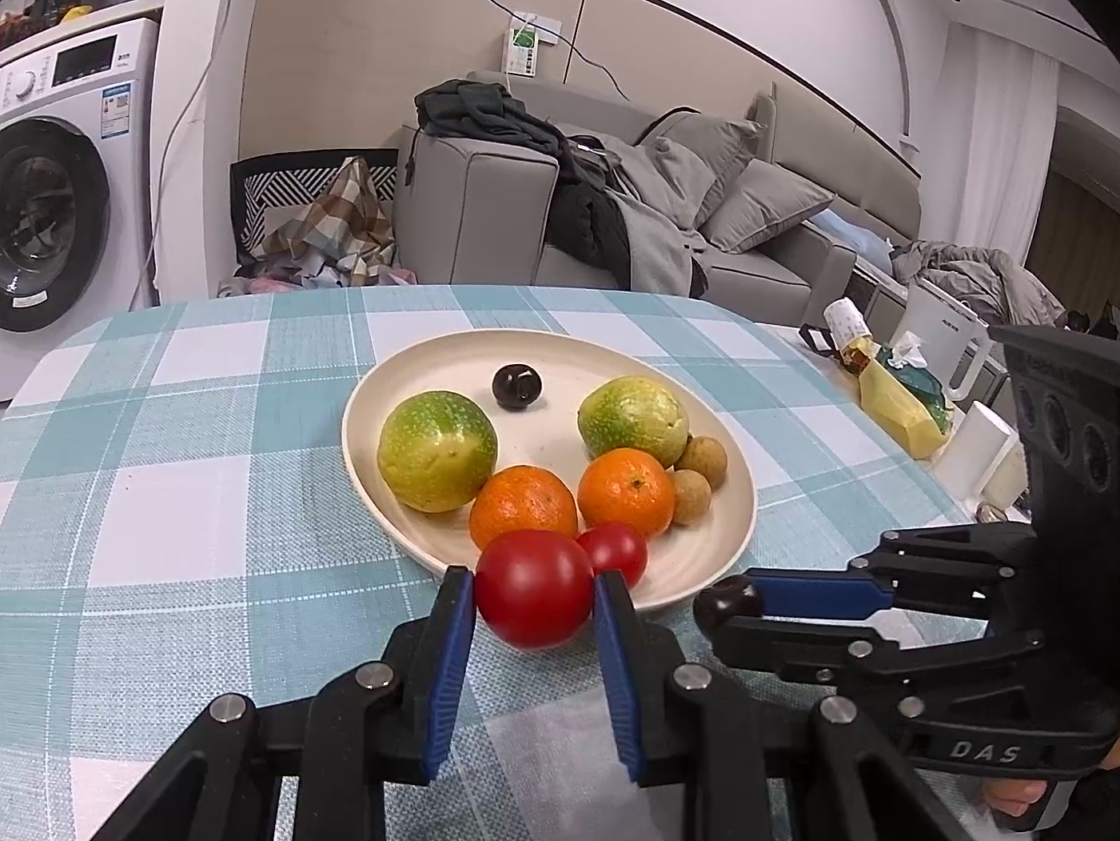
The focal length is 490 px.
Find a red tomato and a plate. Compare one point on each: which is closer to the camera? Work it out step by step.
Red tomato: at (536, 579), depth: about 11.5 cm
Plate: at (687, 558), depth: about 20.7 cm
Depths: 11.5 < 20.7
Answer: red tomato
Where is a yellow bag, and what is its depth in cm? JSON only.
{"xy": [895, 410], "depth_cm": 53.0}
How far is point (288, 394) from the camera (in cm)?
25.1
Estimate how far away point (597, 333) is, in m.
0.384
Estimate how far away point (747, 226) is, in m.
1.275
